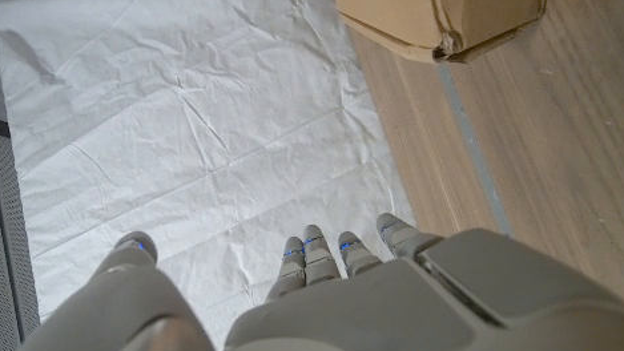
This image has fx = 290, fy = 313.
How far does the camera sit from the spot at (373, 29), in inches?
10.3 in, roughly.

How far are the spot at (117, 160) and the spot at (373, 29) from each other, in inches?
I get 23.8 in.

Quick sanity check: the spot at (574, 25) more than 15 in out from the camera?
No

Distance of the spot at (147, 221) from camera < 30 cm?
No

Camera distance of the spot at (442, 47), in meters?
Maybe 0.186 m.

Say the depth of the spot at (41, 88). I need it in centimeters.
It's 68.1 cm away.

